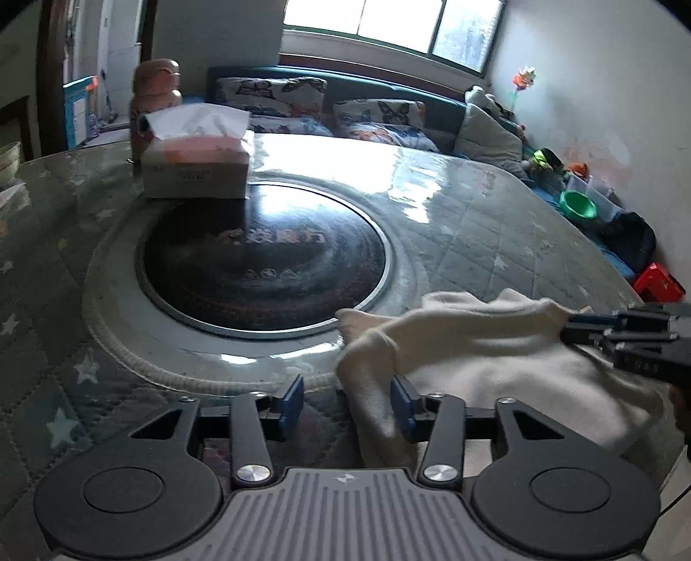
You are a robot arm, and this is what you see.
* **estimated 3D distance, the point at (x=302, y=37) to the point at (x=412, y=108):** 1.073 m.
* **the point at (x=302, y=37) depth (from camera):** 1.790 m.
* **viewer distance to the point at (x=412, y=108):** 1.728 m.
* **camera range to the point at (x=322, y=302):** 0.238 m.
* **camera depth of the point at (x=242, y=310):** 0.216 m.
* **range the point at (x=200, y=70) to the point at (x=438, y=297):** 1.904 m.
* **closest between the point at (x=232, y=305) and the point at (x=200, y=70):** The point at (x=232, y=305).
* **viewer distance to the point at (x=438, y=297):** 0.239 m.
